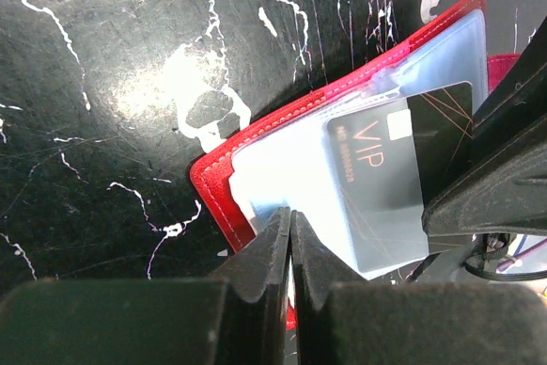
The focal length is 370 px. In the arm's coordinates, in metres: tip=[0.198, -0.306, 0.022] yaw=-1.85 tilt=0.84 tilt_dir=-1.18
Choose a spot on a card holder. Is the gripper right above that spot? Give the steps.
Card holder: at (221, 194)
Spot straight below the gripper: (275, 210)
Offset right in the image ≈ -0.027 m
Offset up in the image ≈ 0.016 m
Image right, in the arm's axes = (cos(yaw), sin(yaw)) = (cos(-1.85), sin(-1.85)) = (-0.276, -0.961)
Image up, in the arm's axes = (-sin(yaw), cos(yaw)) = (0.961, -0.276)
Move = offset right × image right + offset up × image up = -0.027 × (-0.276, -0.961) + 0.016 × (0.961, -0.276) = (0.023, 0.022) m
New position = tip + move = (0.198, -0.306) + (0.023, 0.022) = (0.221, -0.284) m
Length of the move = √(0.023² + 0.022²) = 0.032 m
Lined up (within 0.02 m)? 0.032 ≥ 0.02, so no
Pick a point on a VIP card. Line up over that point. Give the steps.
VIP card: at (395, 170)
Spot straight below the gripper: (275, 210)
Offset right in the image ≈ 0.032 m
Offset up in the image ≈ 0.020 m
Image right, in the arm's axes = (cos(yaw), sin(yaw)) = (cos(-1.85), sin(-1.85)) = (-0.276, -0.961)
Image up, in the arm's axes = (-sin(yaw), cos(yaw)) = (0.961, -0.276)
Move = offset right × image right + offset up × image up = 0.032 × (-0.276, -0.961) + 0.020 × (0.961, -0.276) = (0.010, -0.036) m
New position = tip + move = (0.198, -0.306) + (0.010, -0.036) = (0.208, -0.342) m
Length of the move = √(0.010² + (-0.036)²) = 0.037 m
Lined up before moving (within 0.02 m)? 0.037 ≥ 0.02, so no
